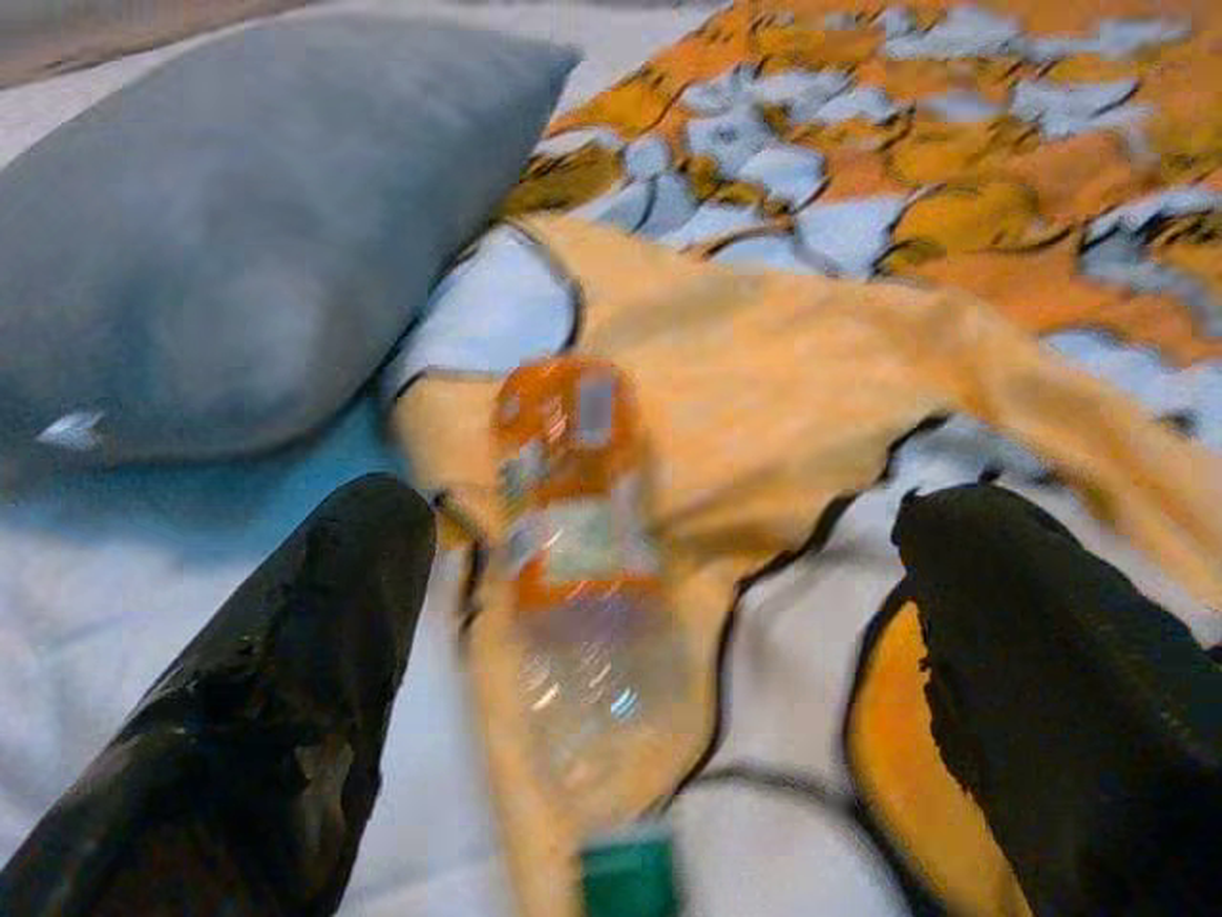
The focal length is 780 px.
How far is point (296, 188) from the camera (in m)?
0.343
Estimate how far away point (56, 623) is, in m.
0.346
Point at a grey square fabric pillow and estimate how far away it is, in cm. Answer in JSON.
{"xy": [226, 239], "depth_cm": 30.2}
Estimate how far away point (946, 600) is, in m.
0.093
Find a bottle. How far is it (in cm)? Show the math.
Location: (604, 658)
Endpoints: (515, 606), (662, 578)
Size in pixels = √((662 − 515)² + (606 − 578)²) = 150 px
Real size ≈ 5.5 cm
Depth = focal length × real size ÷ size in pixels = 780 × 5.5 ÷ 150 = 28.6 cm
